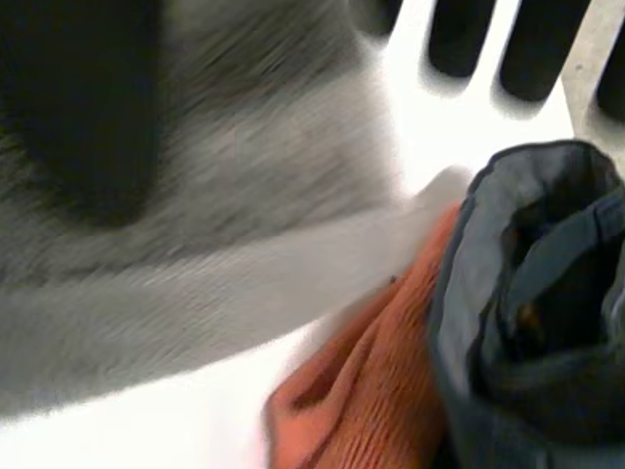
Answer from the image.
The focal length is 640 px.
Q: Give me the depth of the point at <55, 251>. Give it in inches.
A: 6.2 inches.
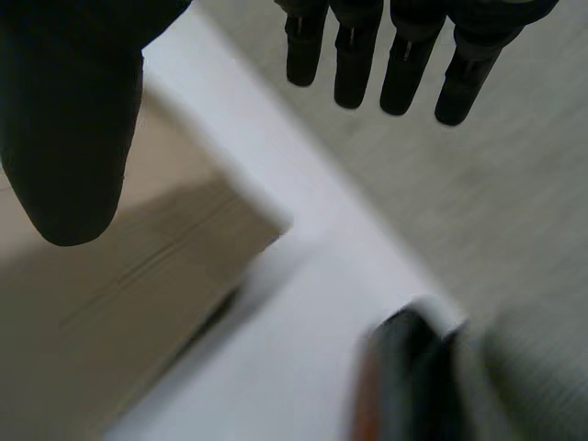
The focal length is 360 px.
Q: Give me the depth of the point at <368, 243>. Give it in inches.
A: 20.5 inches.
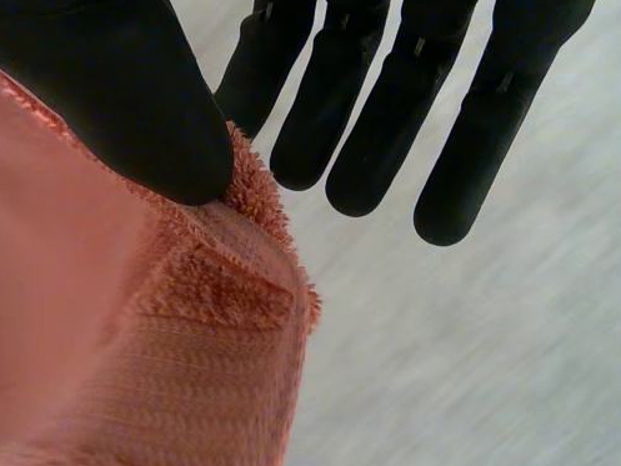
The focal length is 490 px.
Q: Give me the depth of the point at <610, 344>. Give it in inches.
A: 22.3 inches.
